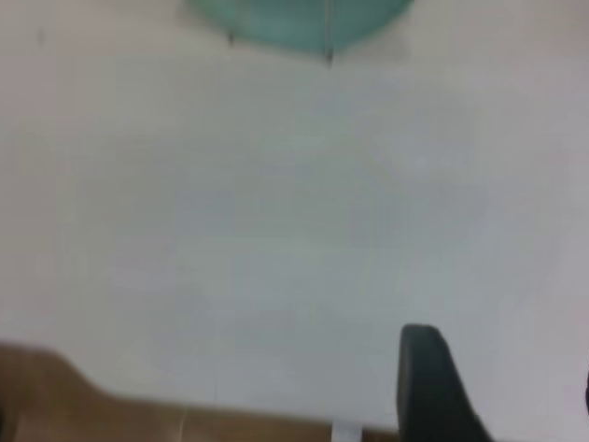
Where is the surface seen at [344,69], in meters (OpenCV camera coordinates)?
(0.044, -0.132, 0.498)

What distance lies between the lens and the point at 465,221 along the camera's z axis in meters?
0.456

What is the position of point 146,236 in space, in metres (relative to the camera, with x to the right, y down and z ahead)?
(-0.113, 0.012, 0.434)

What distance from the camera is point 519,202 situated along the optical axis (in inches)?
18.33

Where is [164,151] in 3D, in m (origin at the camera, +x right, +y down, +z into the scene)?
(-0.105, -0.056, 0.459)

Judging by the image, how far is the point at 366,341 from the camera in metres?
0.417

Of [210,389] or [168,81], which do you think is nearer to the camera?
[210,389]

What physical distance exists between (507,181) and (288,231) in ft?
0.609

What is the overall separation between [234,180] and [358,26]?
18.0 centimetres

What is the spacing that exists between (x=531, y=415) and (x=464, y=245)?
0.131 m

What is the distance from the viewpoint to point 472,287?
0.437 meters

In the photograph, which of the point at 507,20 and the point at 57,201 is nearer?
the point at 57,201

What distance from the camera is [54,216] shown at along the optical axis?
0.435m

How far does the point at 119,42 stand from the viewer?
1.614 ft

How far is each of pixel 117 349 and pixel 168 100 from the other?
0.207 m

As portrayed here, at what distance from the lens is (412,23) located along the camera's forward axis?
1.703 ft

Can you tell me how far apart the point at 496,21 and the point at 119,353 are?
43.2 cm

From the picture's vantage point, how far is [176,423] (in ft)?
1.270

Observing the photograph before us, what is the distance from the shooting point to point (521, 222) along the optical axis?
45.9cm

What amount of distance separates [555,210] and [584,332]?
0.323ft
